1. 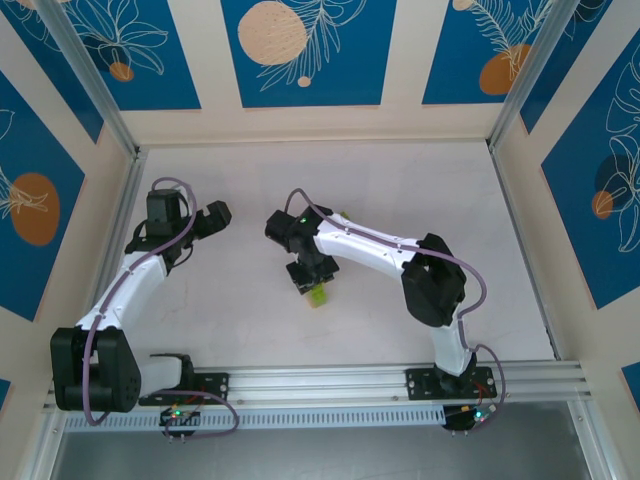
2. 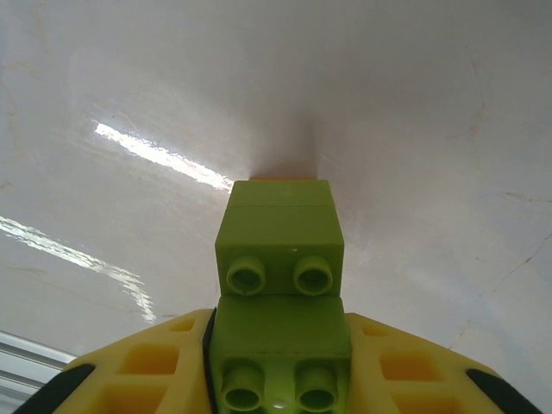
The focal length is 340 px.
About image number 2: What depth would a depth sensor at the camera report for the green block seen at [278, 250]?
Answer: 0.084m
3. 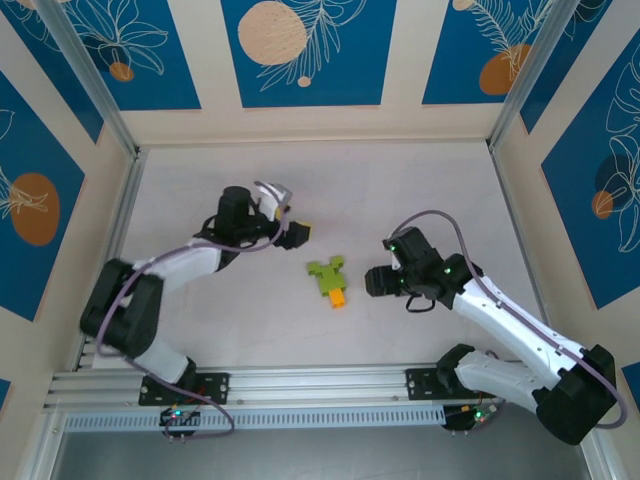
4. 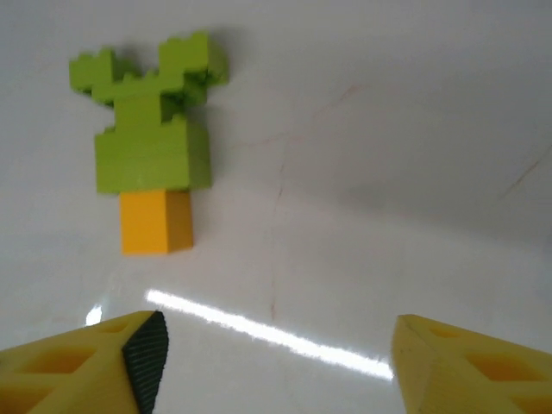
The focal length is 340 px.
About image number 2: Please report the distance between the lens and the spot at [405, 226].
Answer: 0.166m
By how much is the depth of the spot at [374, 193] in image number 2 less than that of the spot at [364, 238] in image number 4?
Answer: 0.043m
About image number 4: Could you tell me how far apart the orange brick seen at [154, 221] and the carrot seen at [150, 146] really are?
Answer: 0.043m
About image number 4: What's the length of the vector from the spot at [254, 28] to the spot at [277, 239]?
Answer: 0.136m
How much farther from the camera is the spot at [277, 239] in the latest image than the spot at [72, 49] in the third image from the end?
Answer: 0.081m
